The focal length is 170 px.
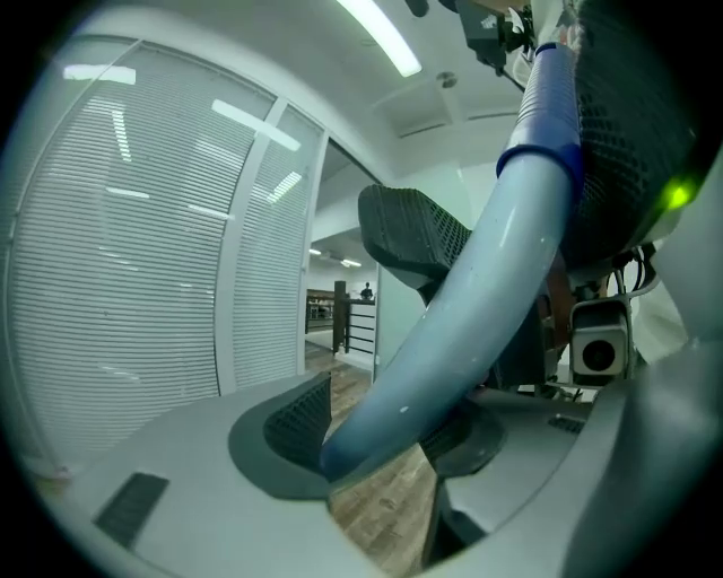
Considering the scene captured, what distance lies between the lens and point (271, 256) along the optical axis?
3.065ft

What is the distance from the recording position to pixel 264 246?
89.8 cm

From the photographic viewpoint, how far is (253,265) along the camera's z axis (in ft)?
2.79

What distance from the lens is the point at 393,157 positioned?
2.12 metres

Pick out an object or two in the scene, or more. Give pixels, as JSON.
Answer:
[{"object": "pale pole", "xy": [476, 305]}]

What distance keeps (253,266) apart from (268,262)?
94mm

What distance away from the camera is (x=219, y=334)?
694 millimetres

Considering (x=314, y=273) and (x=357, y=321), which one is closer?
(x=357, y=321)

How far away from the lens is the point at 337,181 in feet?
10.82

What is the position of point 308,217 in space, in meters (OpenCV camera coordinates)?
(-0.402, -0.509, 1.124)

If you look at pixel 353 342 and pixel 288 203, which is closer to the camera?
pixel 288 203

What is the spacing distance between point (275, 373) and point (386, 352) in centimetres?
115.7

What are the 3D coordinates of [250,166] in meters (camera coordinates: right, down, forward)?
(-0.681, -0.723, 0.762)

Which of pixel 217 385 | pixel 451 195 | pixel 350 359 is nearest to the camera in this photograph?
pixel 217 385

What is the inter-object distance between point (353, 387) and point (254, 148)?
237.7 cm

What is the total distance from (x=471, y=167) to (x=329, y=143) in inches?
61.70

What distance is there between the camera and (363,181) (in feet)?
9.39

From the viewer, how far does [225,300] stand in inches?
28.55
